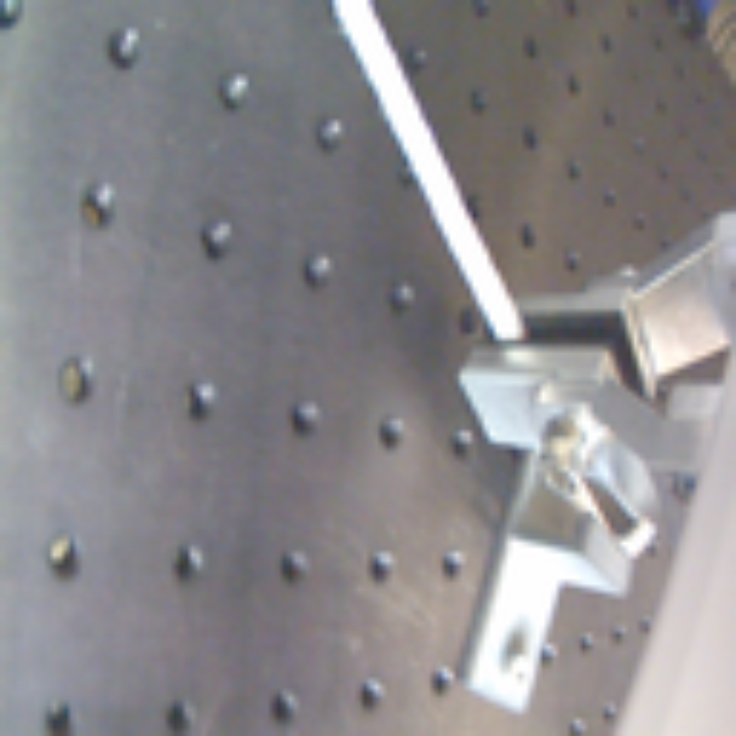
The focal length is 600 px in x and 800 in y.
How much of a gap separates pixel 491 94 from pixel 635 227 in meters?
0.090

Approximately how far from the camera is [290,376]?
12.3 centimetres

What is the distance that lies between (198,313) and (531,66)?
123mm

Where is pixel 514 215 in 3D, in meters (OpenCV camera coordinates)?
(0.043, -0.032, 0.167)

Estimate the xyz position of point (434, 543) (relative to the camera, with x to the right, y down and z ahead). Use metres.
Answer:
(0.018, 0.033, 0.146)

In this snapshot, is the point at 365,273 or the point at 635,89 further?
the point at 635,89

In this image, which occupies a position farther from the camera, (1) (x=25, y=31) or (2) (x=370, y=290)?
(2) (x=370, y=290)

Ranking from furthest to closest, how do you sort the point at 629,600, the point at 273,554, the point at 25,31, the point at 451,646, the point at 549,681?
the point at 629,600 → the point at 549,681 → the point at 451,646 → the point at 273,554 → the point at 25,31

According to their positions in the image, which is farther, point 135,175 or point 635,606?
point 635,606

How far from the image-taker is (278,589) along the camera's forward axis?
120 mm

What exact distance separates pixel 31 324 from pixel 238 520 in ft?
0.158

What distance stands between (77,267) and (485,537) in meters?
0.113

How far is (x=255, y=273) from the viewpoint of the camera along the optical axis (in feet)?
0.389

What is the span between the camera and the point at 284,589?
0.121 metres

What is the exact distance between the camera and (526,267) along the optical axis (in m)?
0.170

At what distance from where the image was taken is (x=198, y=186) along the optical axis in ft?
0.366

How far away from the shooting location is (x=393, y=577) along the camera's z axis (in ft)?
0.453

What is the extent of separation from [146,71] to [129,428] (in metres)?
0.050

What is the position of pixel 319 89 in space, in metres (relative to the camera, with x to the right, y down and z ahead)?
(-0.010, -0.046, 0.128)

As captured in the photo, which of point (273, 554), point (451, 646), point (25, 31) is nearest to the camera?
point (25, 31)

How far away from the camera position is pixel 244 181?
117mm

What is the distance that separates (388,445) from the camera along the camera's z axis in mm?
140

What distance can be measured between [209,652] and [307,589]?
0.93 inches
